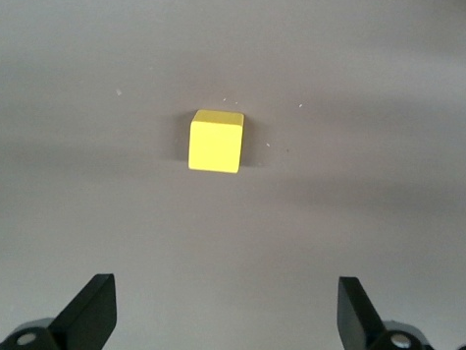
Operator: Tool tip moves 36 centimetres along its heading. Still short of the block afterwards?
[1] No [2] Yes
Robot: 1
Operator: What's the left-right separation from the fingertips to the block?
[1] right 2.6 centimetres [2] left 2.6 centimetres
Robot: 2
Operator: Based on the hand-eye camera, up or down to aim at the block?
[1] up [2] down
Robot: 1
